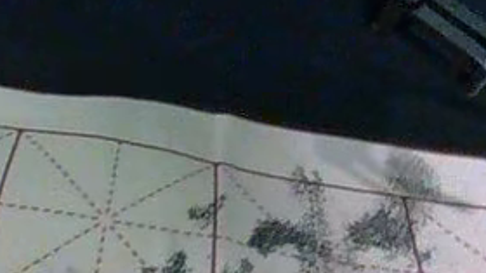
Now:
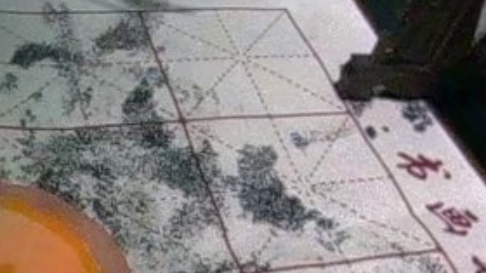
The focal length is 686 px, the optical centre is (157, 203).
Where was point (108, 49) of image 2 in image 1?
[362, 244]
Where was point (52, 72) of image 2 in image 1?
[294, 265]
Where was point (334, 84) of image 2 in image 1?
out of view
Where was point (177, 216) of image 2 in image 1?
out of view
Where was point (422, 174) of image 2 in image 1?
out of view
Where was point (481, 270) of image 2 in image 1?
out of view
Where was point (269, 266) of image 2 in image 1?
out of view
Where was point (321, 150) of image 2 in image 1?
out of view
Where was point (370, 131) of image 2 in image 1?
out of view
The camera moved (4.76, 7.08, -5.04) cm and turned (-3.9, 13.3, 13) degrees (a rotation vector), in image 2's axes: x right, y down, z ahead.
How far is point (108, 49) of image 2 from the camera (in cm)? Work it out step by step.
Same point in image 1: (362, 244)
Lens distortion: small
With the camera's turn undone = (362, 244) rotated by (3.9, -13.3, -13) degrees = (197, 169)
Disparity in y = 169 - 49 = 120 px
Pixels from centre = 169 - 203 = -34 px
Depth = (focal length * move down - pixels from centre * move ahead) / disparity = (686 * 7.08 - (-34) * (-5.04)) / 120 = (4856.88 - 171.36) / 120 = 4685.52 / 120 = 39.0 cm
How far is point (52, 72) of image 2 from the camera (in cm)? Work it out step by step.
Same point in image 1: (294, 265)
Lens distortion: small
With the camera's turn undone = (294, 265) rotated by (3.9, -13.3, -13) degrees = (139, 204)
Disparity in y = 204 - 72 = 132 px
Pixels from centre = 204 - 203 = 1 px
Depth = (focal length * move down - pixels from centre * move ahead) / disparity = (686 * 7.08 - 1 * (-5.04)) / 132 = (4856.88 - (-5.04)) / 132 = 4861.92 / 132 = 36.8 cm
